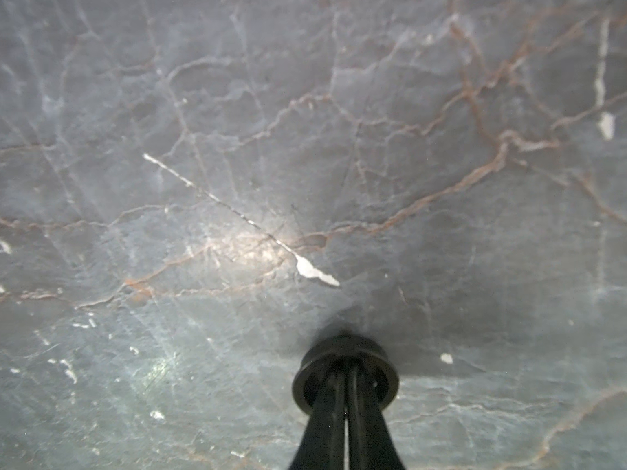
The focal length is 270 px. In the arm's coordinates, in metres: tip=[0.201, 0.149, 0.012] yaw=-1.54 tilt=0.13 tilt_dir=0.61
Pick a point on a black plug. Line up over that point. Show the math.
Black plug: at (345, 356)
Where the gripper would land: (360, 365)
Gap right in the picture ≈ -0.005 m
Gap up in the picture ≈ 0.011 m
Picture right, in the arm's axes = (cos(yaw), sin(yaw)) = (cos(-1.54), sin(-1.54)) = (0.031, -1.000)
Picture up, in the arm's axes = (-sin(yaw), cos(yaw)) = (1.000, 0.031)
Move = gap right · picture right + gap up · picture up = -0.005 · (0.031, -1.000) + 0.011 · (1.000, 0.031) = (0.011, 0.005) m
Goal = tip + move = (0.201, 0.149) + (0.011, 0.005) = (0.212, 0.154) m
Length of the move = √(0.011² + 0.005²) = 0.012 m
Lined up before moving (within 0.02 m)? 0.012 < 0.02, so yes
